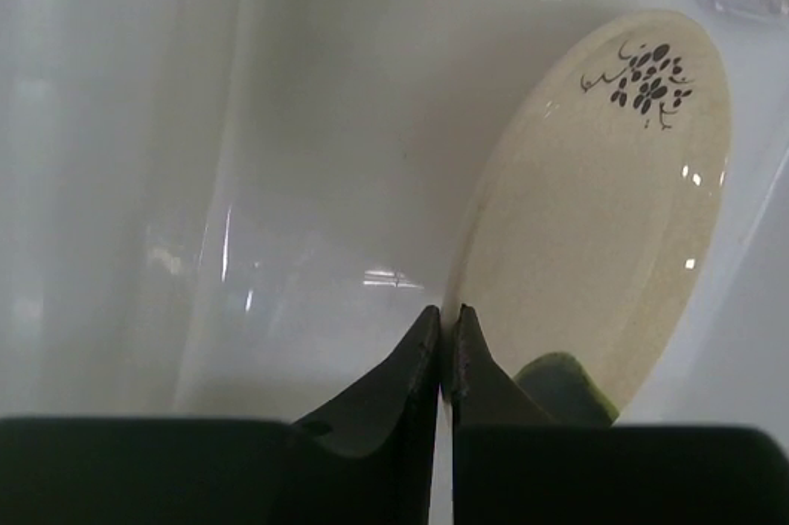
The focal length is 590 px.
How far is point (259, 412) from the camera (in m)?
0.22
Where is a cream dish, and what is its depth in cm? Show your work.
Location: (591, 217)
Edges: (541, 354), (667, 12)
Size in the image = √((667 - 541)² + (354 - 12)²) = 364 px
Physical size ≈ 12.5 cm
Distance from the camera = focal length · physical size / size in the image = 590 · 12.5 / 364 = 20.3 cm
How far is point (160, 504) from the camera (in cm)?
3.1
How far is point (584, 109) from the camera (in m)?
0.18
